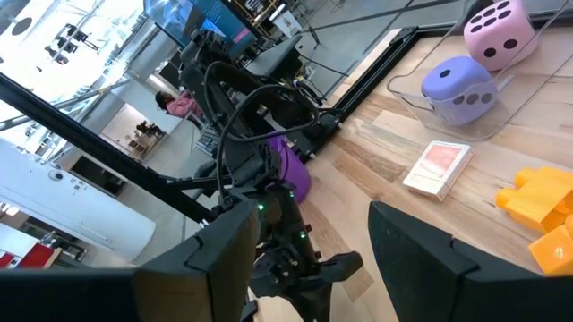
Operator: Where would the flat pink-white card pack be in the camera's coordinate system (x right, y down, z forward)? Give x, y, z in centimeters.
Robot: (22.9, 0.9, 44.1)
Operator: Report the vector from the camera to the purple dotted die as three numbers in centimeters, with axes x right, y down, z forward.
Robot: (25.5, -11.0, 43.1)
